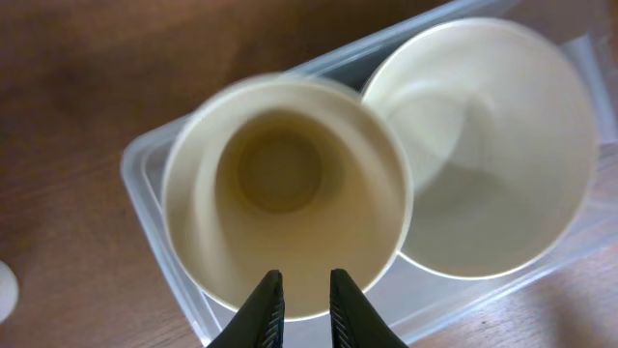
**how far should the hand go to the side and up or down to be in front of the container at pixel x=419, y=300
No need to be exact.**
Right: 11 centimetres, then down: 17 centimetres.

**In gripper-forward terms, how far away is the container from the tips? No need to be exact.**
15 centimetres.

